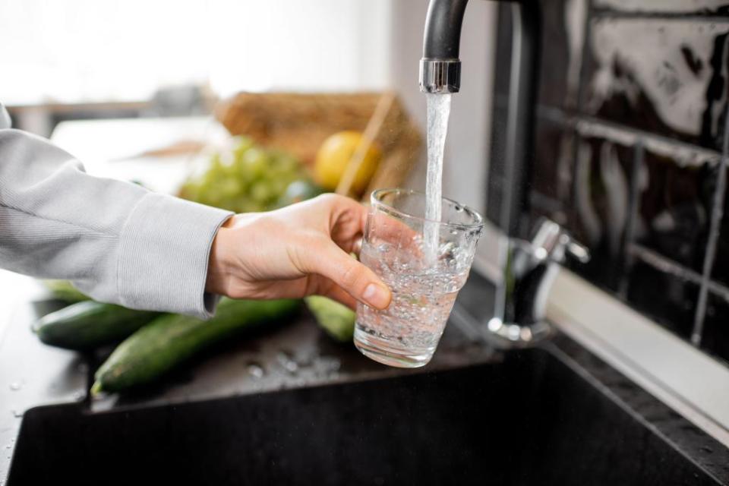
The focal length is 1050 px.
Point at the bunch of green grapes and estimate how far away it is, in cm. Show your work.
Location: (245, 179)
Endpoints: (180, 193), (301, 167)
Size in pixels = sqrt((301 - 180)^2 + (193 - 167)^2) = 124 px
Actual size ≈ 14.9 cm
Depth = focal length * actual size / size in pixels = 1050 * 14.9 / 124 = 126.2 cm
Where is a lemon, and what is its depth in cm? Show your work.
Location: (342, 158)
Endpoints: (314, 165), (380, 156)
Size in pixels = sqrt((380 - 314)^2 + (165 - 156)^2) = 67 px
Actual size ≈ 8.3 cm
Depth = focal length * actual size / size in pixels = 1050 * 8.3 / 67 = 130.1 cm
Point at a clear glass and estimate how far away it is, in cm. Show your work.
Location: (412, 274)
Endpoints: (394, 365), (424, 195)
Size in pixels = sqrt((424 - 394)^2 + (365 - 195)^2) = 173 px
Actual size ≈ 12.7 cm
Depth = focal length * actual size / size in pixels = 1050 * 12.7 / 173 = 77.1 cm
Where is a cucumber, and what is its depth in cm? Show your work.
Location: (181, 342)
Endpoints: (91, 387), (298, 301)
Size in pixels = sqrt((298 - 91)^2 + (387 - 301)^2) = 224 px
Actual size ≈ 20.4 cm
Depth = focal length * actual size / size in pixels = 1050 * 20.4 / 224 = 95.6 cm
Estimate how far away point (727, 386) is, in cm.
89.3
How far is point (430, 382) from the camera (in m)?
0.939
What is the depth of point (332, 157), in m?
1.293
